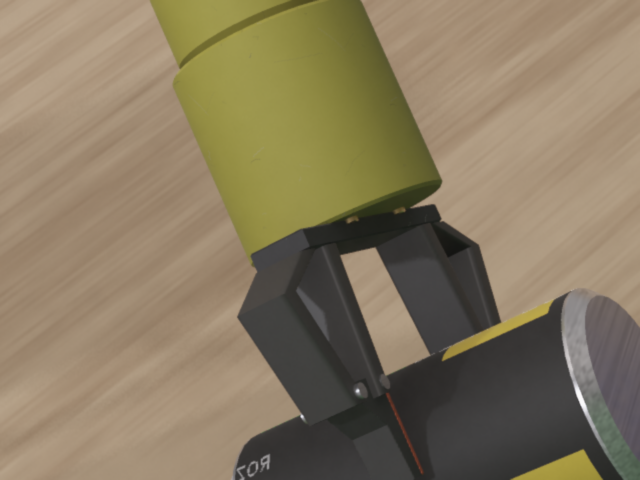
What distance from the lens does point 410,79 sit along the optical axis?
0.783m

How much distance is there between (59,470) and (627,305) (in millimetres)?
217

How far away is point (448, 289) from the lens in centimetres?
59.8

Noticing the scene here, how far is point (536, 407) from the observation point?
519 millimetres

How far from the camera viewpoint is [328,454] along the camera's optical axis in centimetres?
55.3

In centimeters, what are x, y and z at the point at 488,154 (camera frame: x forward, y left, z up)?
(76.0, -6.6, 3.4)

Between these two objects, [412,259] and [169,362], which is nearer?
[412,259]

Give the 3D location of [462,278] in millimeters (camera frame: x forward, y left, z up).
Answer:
(624, -46, -12)

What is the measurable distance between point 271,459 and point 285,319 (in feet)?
0.240

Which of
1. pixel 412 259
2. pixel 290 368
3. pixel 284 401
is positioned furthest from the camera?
pixel 284 401

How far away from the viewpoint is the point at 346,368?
0.532m

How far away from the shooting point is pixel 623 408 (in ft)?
1.719

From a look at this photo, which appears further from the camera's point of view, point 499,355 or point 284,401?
point 284,401

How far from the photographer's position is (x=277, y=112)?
548 mm

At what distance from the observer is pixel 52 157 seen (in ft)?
2.487

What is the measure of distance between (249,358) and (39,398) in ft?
0.252

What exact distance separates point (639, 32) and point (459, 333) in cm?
24.6

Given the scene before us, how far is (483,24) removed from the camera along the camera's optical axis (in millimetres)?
801

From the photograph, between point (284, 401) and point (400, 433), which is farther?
point (284, 401)

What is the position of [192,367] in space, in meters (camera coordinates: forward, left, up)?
(0.702, 0.046, -0.046)

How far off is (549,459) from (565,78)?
0.295 metres

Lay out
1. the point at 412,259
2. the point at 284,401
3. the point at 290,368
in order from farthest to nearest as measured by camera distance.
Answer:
the point at 284,401 → the point at 412,259 → the point at 290,368
